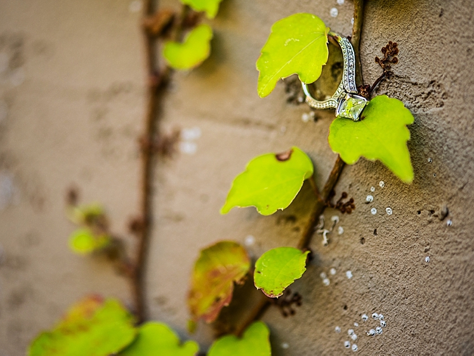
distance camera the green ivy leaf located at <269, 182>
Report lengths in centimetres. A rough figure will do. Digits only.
16

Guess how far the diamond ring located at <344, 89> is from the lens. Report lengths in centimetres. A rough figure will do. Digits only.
15

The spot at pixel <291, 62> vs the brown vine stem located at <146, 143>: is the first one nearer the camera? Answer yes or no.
yes

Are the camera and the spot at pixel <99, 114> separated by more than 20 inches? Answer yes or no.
no

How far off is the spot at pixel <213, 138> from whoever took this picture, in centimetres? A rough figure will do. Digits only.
19

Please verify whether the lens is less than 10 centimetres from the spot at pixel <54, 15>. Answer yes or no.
no

